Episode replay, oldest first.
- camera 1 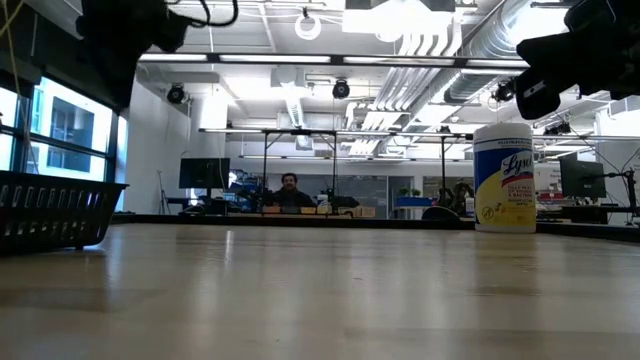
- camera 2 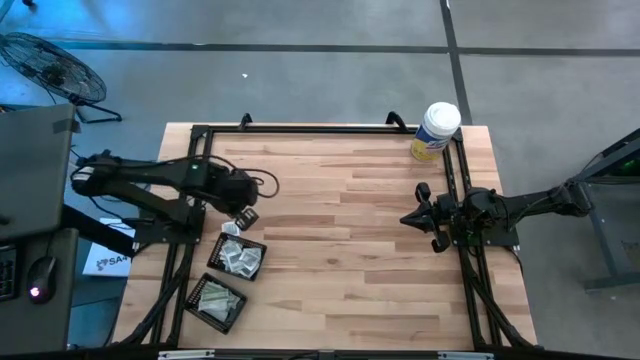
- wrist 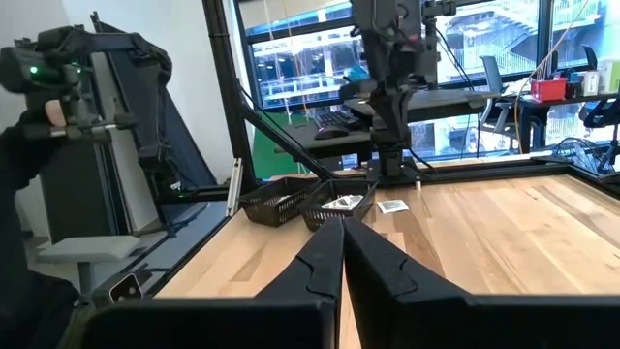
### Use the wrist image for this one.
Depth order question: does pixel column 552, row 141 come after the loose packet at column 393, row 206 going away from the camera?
yes

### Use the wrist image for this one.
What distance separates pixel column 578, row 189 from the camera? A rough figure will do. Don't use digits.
two feet

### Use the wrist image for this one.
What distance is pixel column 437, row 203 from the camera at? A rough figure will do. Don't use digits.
two feet

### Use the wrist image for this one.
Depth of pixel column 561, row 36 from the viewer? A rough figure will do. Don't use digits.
nine feet

